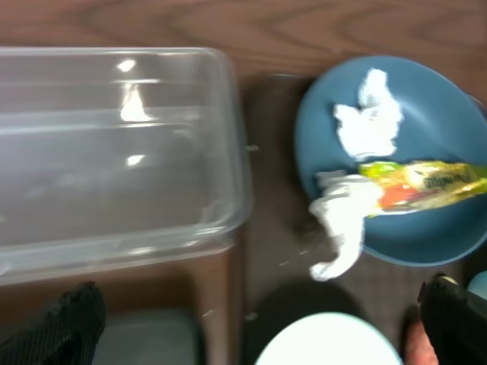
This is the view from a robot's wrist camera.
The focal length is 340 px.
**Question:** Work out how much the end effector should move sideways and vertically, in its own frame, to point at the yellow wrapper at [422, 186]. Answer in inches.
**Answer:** The alignment correction needed for the yellow wrapper at [422, 186] in the gripper's own frame is 6.4 inches right and 3.3 inches down.

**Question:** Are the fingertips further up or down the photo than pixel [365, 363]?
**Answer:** The fingertips are further up in the photo.

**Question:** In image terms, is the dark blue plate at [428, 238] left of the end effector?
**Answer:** no

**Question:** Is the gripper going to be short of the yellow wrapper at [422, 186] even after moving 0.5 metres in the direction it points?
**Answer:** no

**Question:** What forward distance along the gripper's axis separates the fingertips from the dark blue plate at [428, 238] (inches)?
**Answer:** The dark blue plate at [428, 238] is 7.5 inches ahead.

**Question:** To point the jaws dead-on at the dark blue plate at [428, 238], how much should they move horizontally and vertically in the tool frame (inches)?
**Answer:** The in-plane displacement from the gripper axis to the dark blue plate at [428, 238] amounts to 6.2 inches right and 4.7 inches down.

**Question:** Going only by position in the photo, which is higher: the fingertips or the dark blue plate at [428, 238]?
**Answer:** The dark blue plate at [428, 238] is higher in the photo.

